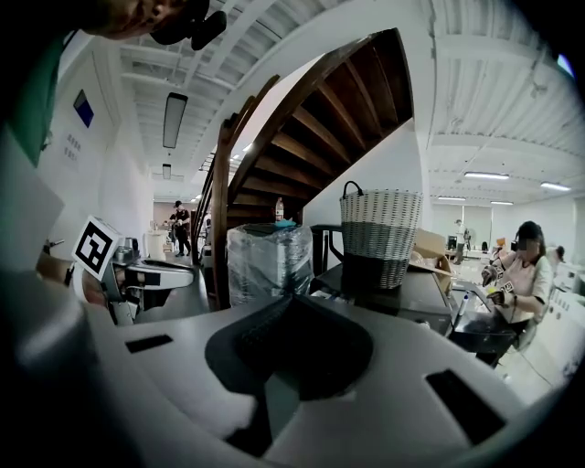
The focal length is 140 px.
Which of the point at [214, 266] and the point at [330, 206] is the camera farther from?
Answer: point at [330, 206]
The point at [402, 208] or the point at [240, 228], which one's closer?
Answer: point at [402, 208]
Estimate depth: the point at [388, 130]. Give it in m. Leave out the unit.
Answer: 1.38
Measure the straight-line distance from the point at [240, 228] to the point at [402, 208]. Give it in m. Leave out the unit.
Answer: 1.07
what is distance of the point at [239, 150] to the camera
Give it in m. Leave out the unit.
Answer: 1.56
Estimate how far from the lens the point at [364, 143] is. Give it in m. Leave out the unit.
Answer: 1.57
